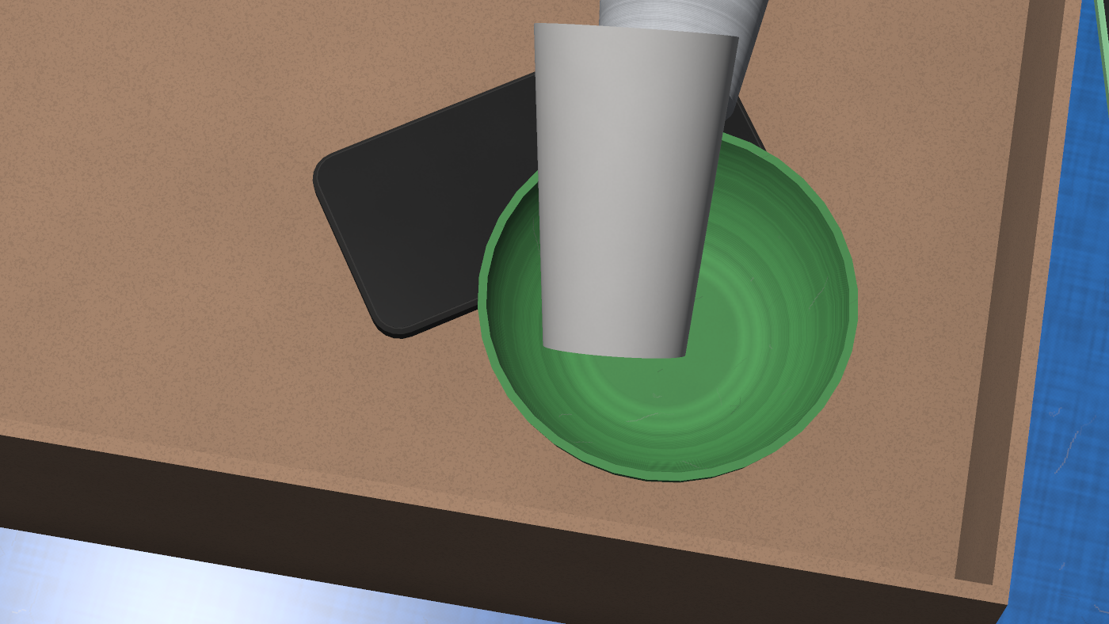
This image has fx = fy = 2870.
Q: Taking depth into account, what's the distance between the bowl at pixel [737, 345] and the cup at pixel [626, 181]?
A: 0.110 m
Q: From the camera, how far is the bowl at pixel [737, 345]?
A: 1.033 m
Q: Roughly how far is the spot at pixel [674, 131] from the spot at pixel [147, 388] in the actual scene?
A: 0.222 m
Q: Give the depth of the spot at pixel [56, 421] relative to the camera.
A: 1.029 m
